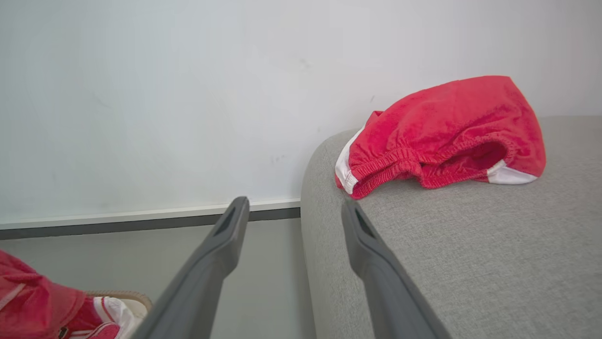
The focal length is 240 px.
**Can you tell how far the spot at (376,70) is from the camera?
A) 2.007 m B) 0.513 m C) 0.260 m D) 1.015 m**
B

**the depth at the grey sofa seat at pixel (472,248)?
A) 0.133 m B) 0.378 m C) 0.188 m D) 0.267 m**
C

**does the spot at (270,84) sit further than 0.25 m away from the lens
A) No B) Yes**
B

